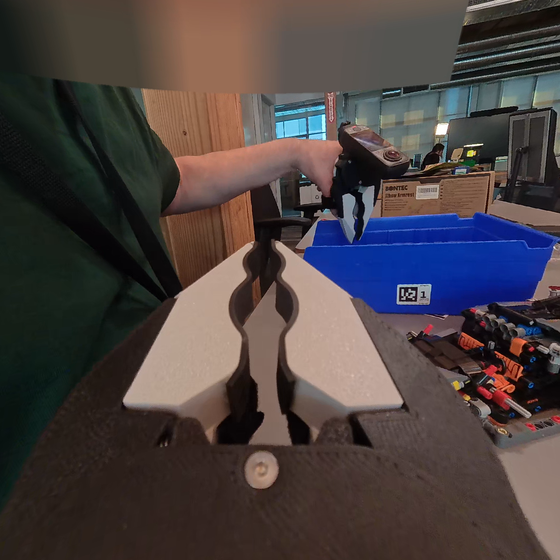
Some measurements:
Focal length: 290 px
1. What is the direct line distance between the partly built lego model @ (530, 358) and the spot at (448, 200)?
739 millimetres
2. Compute the depth of the spot at (454, 282) in camera coordinates.
The depth is 371 millimetres.
3. quick q: the partly built lego model @ (530, 358) under 200 millimetres from the cam? Return a boolean.
false
